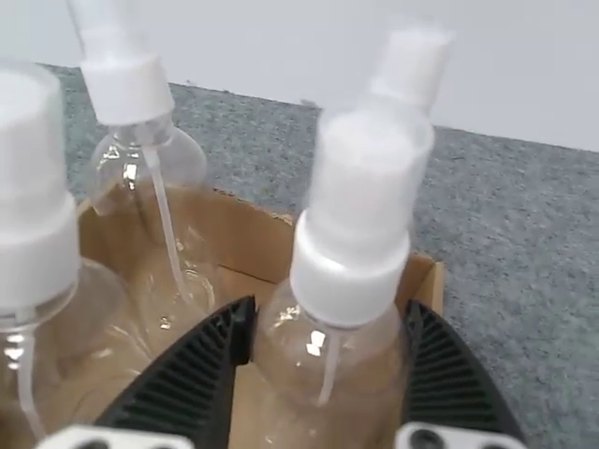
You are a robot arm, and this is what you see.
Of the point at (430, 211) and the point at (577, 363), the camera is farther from the point at (430, 211).
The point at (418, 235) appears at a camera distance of 10.5 inches.
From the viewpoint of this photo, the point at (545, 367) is 8.2 inches away.
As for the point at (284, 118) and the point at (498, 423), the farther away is the point at (284, 118).
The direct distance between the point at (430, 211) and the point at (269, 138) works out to 5.0 inches.
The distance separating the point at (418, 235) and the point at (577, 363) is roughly 4.2 inches.
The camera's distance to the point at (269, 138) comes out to 12.2 inches.
